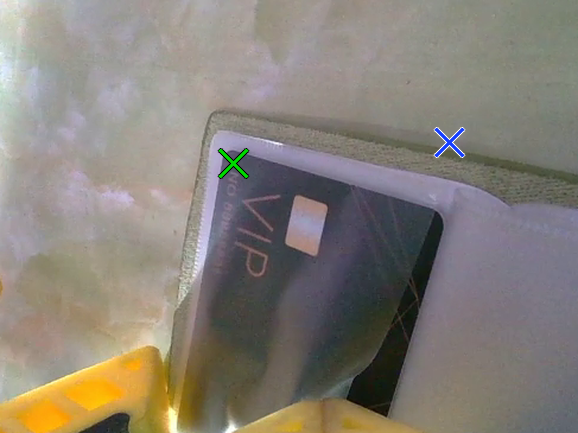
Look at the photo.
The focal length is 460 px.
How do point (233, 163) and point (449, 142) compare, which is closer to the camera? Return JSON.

{"result": "point (449, 142)"}

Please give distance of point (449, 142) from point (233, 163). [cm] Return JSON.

{"result_cm": 5.1}

